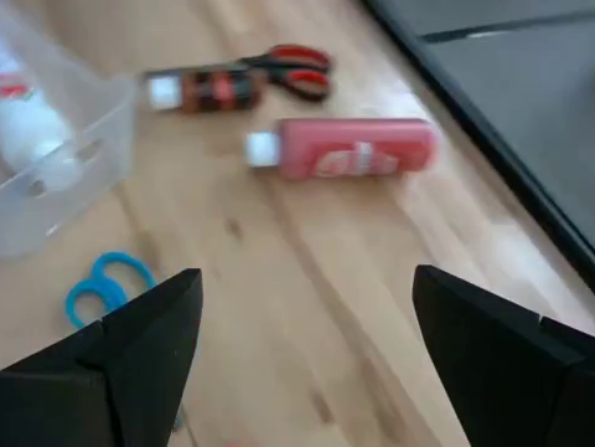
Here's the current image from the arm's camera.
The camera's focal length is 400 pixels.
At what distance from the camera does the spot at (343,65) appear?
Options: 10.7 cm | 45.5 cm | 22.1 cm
45.5 cm
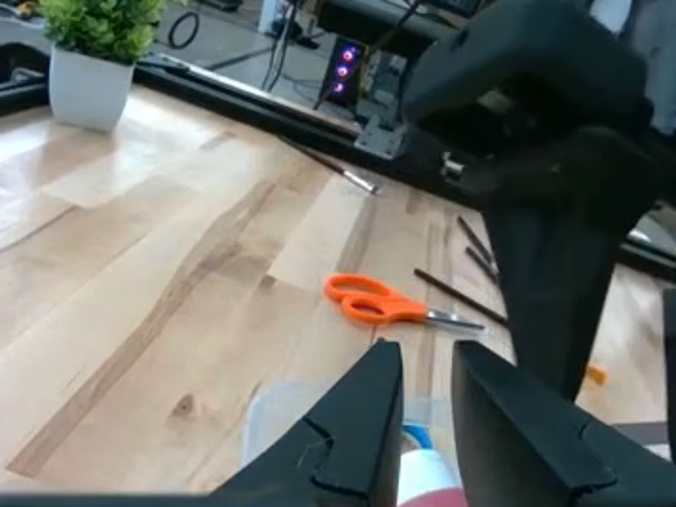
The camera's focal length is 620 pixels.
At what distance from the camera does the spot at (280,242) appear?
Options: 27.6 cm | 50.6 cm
50.6 cm
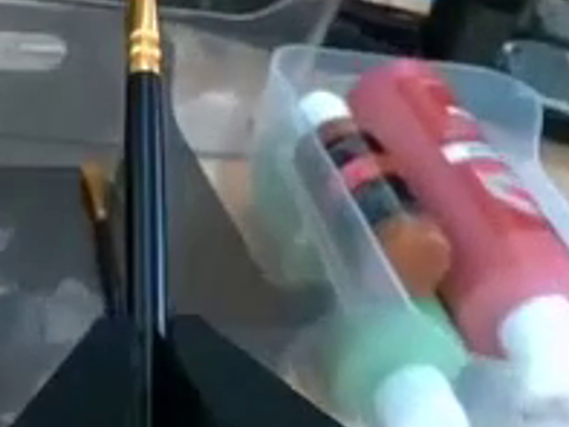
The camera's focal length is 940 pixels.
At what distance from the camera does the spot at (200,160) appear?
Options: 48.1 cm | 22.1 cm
48.1 cm
